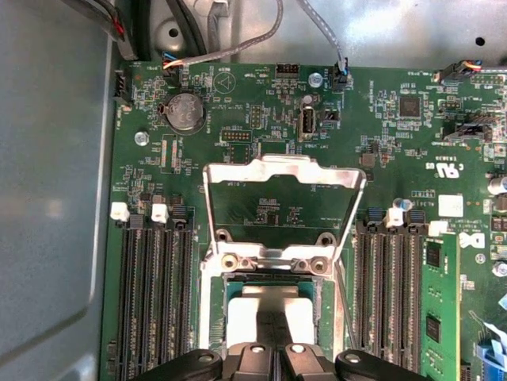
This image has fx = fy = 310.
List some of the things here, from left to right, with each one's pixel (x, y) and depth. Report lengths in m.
1. black memory slot: [122, 358]; 0.164 m
2. black memory slot: [141, 235]; 0.166 m
3. black memory slot: [149, 275]; 0.165 m
4. black memory slot: [158, 234]; 0.165 m
5. black memory slot: [166, 318]; 0.164 m
6. black memory slot: [183, 237]; 0.166 m
7. gray braided cable: [248, 44]; 0.155 m
8. black USB port: [306, 119]; 0.159 m
9. gray braided cable: [329, 36]; 0.120 m
10. black memory slot: [359, 257]; 0.164 m
11. black memory slot: [365, 313]; 0.162 m
12. black memory slot: [378, 240]; 0.163 m
13. black memory slot: [386, 259]; 0.162 m
14. black memory slot: [397, 241]; 0.161 m
15. black memory slot: [406, 270]; 0.161 m
16. black memory slot: [416, 244]; 0.160 m
17. green motherboard: [427, 237]; 0.156 m

